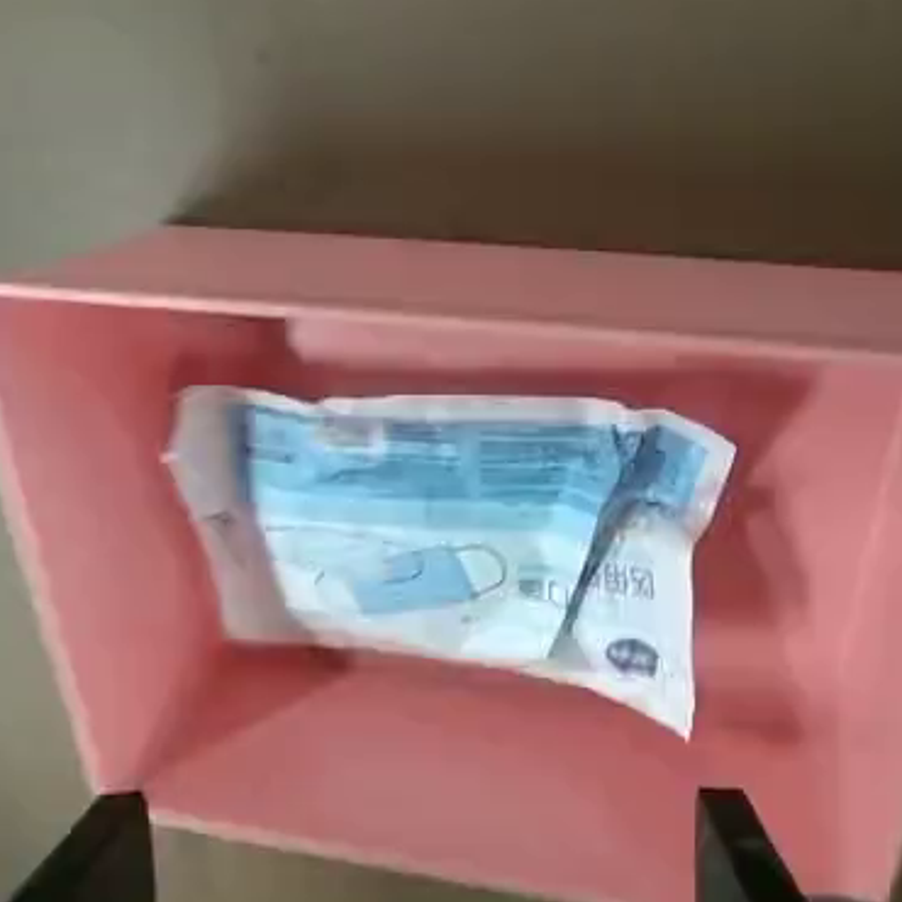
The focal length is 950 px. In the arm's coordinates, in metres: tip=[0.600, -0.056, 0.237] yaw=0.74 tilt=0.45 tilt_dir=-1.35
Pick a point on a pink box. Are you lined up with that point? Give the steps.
Pink box: at (888, 437)
Going straight down, the gripper lands at: (607, 316)
Error right in the image ≈ 0.108 m
Error up in the image ≈ -0.040 m
Image right, in the arm's axes = (cos(yaw), sin(yaw)) = (cos(0.74), sin(0.74)) = (0.738, 0.674)
Image up, in the arm's axes = (-sin(yaw), cos(yaw)) = (-0.674, 0.738)
Move = error right · image right + error up · image up = 0.108 · (0.738, 0.674) + (-0.040) · (-0.674, 0.738) = (0.107, 0.043) m
Target = tip + move = (0.600, -0.056) + (0.107, 0.043) = (0.707, -0.013) m
Distance to move = √(0.107² + 0.043²) = 0.115 m
Lined up (within 0.02 m)? 0.115 ≥ 0.02, so no
